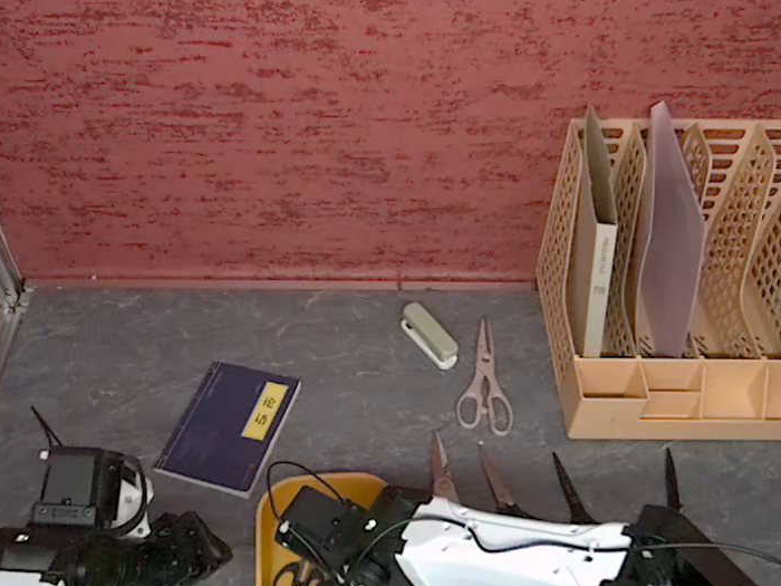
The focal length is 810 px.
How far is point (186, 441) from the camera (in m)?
1.046
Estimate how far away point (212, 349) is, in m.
1.162
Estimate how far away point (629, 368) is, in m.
1.039
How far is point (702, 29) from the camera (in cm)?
95.5
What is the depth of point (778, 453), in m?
1.056
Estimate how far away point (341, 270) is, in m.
1.249
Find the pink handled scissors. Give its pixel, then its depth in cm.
(487, 403), 108.4 cm
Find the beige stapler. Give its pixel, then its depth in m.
(417, 325), 1.147 m
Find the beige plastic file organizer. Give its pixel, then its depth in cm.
(672, 267), 104.8 cm
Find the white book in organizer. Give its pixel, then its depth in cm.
(600, 231), 88.0 cm
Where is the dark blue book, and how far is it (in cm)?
(222, 440), 104.6 cm
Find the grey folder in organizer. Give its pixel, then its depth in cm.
(669, 265), 104.7 cm
